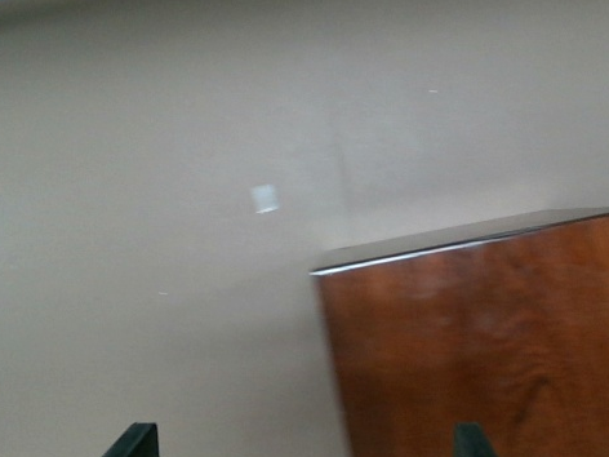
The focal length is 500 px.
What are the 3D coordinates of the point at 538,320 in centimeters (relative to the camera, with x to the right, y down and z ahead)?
(17.9, 7.1, 36.8)

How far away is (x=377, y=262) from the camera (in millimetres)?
378

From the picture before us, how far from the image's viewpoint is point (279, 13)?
1.930 ft

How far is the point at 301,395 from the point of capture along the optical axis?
594mm

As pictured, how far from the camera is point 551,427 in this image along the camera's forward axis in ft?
1.21

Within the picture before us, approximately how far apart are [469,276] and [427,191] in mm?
221

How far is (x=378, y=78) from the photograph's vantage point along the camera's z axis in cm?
58.0

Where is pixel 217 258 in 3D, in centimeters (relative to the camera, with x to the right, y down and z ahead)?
(-10.2, 3.6, 59.9)

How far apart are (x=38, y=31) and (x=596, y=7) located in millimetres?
646

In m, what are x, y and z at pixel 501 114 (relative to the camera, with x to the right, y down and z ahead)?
(0.227, -0.132, 0.568)

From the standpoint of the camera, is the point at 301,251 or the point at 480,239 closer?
the point at 480,239

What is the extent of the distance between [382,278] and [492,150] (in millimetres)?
280

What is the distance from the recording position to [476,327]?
0.37 m

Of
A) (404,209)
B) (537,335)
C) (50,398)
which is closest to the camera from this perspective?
(537,335)

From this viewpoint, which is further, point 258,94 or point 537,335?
point 258,94

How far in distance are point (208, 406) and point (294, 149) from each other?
1.066ft

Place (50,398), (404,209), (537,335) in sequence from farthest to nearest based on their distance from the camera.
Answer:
(50,398)
(404,209)
(537,335)

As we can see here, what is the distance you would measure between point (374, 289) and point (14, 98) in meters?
0.50

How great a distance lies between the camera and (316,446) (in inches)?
23.36

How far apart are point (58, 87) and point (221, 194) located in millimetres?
229

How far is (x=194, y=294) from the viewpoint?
60.3cm

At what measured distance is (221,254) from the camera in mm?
599
